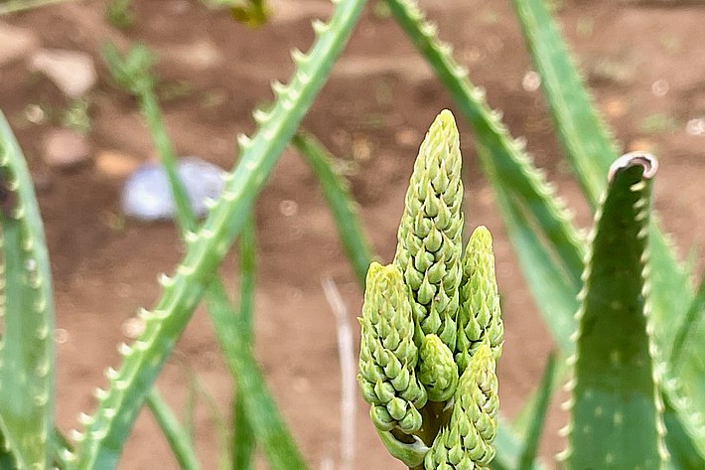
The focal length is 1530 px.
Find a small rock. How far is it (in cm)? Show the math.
Pixel: (158, 189)
Edges: (122, 201), (222, 177)
Span in pixels = √((222 − 122)² + (201 − 177)²) = 103 px
Physical span ≈ 7.5 cm
Depth = focal length × physical span / span in pixels = 1530 × 7.5 / 103 = 111.4 cm
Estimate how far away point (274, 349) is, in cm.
101.4
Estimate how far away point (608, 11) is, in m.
1.287
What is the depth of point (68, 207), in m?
1.119
